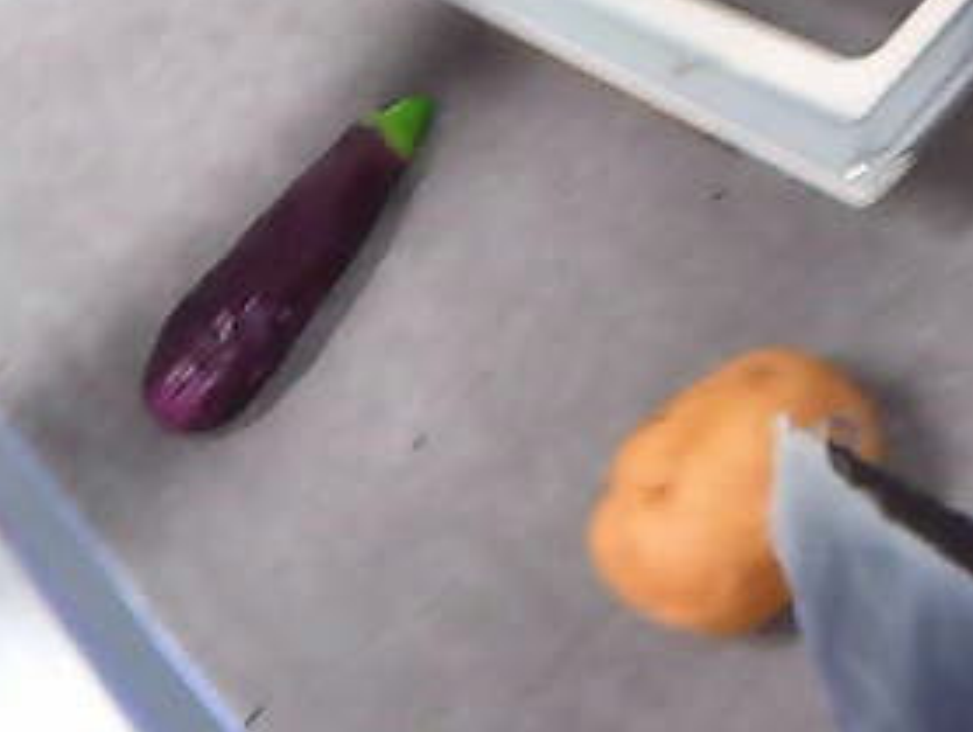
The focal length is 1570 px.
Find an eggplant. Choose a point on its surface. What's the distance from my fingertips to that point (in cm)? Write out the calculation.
Where the fingertips would meet: at (271, 473), depth: about 13.4 cm
Eggplant: at (232, 330), depth: about 60.0 cm
Forward = object depth - fingertip depth = 60.0 - 13.4 = 46.6 cm
Right of the fingertips: about -1.5 cm
Down from the fingertips: about 3.6 cm
Distance = sqrt(forward^2 + right^2 + down^2) = sqrt(46.6^2 + (-1.5)^2 + 3.6^2) = 46.8 cm
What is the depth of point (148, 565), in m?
0.600
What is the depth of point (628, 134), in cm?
59.8
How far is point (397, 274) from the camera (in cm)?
61.7
